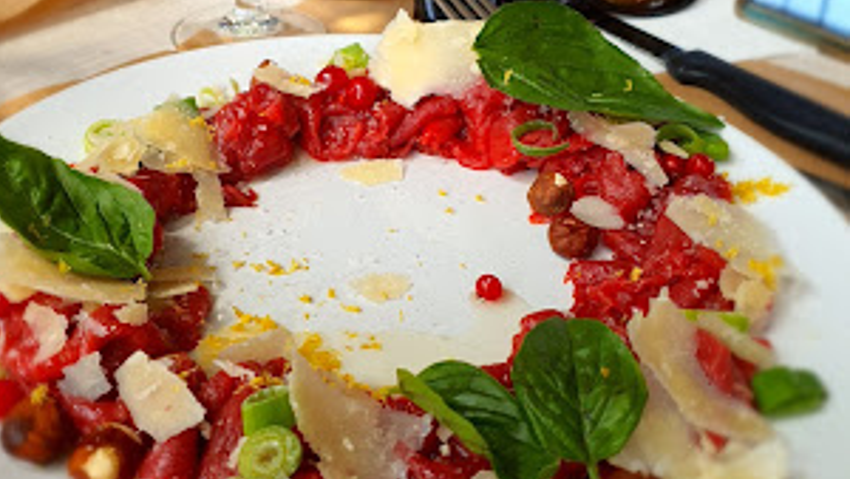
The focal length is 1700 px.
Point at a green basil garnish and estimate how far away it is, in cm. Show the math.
Location: (542, 401)
Edge pixels: (400, 392), (644, 392)
Span in the image = 644 - 400 = 244 px
Physical span ≈ 7.5 cm
Distance from the camera = focal length × physical span / span in the image = 1700 × 7.5 / 244 = 52.3 cm
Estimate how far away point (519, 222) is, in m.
0.65
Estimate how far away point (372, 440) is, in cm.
52.7
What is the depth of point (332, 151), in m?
0.68
